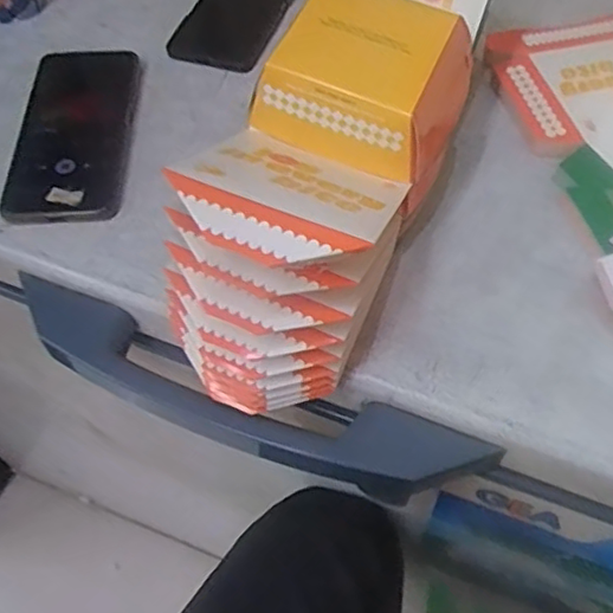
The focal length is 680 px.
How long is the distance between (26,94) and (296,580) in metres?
0.428

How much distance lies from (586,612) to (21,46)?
2.266 feet

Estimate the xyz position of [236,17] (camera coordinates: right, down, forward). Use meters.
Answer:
(-0.062, -0.258, 0.606)

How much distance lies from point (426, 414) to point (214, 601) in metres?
0.240

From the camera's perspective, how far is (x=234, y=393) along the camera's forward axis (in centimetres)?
40.0

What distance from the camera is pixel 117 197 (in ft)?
1.638

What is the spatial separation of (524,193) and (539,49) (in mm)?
157

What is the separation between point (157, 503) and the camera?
122.9 centimetres

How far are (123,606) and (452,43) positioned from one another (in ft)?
3.747

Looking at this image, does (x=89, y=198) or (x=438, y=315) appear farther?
(x=89, y=198)

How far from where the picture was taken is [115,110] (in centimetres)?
53.9

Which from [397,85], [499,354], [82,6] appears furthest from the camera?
[82,6]

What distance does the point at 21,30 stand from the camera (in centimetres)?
60.5

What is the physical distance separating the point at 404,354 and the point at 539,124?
0.729ft

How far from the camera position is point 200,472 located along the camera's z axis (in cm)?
123.6

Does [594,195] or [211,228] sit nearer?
[211,228]

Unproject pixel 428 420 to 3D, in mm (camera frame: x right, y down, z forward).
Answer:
(76, 70, 417)

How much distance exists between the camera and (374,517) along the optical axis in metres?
0.539

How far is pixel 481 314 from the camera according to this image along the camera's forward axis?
438mm

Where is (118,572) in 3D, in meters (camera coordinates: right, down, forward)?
(-0.320, 0.458, 1.234)

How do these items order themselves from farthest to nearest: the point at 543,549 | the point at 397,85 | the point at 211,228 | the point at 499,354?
the point at 543,549 > the point at 499,354 > the point at 397,85 > the point at 211,228

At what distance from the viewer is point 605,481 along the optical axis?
38.7 centimetres

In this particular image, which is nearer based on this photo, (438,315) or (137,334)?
(438,315)
